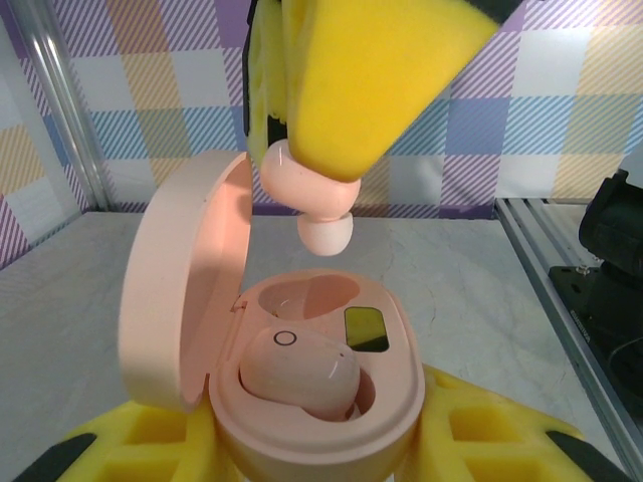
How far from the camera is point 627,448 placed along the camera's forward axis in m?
0.286

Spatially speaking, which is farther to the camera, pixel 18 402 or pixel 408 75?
pixel 18 402

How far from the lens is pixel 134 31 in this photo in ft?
2.035

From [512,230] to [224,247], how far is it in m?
0.562

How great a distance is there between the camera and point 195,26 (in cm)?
60.3

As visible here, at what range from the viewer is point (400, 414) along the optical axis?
61 mm

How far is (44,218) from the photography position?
0.662 meters

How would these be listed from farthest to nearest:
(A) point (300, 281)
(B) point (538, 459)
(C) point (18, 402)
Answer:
(C) point (18, 402)
(A) point (300, 281)
(B) point (538, 459)

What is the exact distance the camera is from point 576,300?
41.1cm

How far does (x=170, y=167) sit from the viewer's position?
732 millimetres

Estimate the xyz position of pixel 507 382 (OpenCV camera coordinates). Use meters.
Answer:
(0.167, 0.122, 0.340)

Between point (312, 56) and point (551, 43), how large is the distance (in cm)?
62.6

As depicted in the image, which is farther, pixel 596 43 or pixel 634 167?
pixel 596 43

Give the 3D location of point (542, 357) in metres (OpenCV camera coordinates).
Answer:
(0.209, 0.107, 0.362)

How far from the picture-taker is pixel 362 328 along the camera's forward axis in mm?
81

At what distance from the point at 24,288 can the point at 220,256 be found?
55.7cm

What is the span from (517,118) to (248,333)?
643 mm

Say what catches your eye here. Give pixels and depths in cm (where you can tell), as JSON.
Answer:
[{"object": "open pink case", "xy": [397, 407], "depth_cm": 6.2}, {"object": "pink bud", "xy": [325, 233]}]
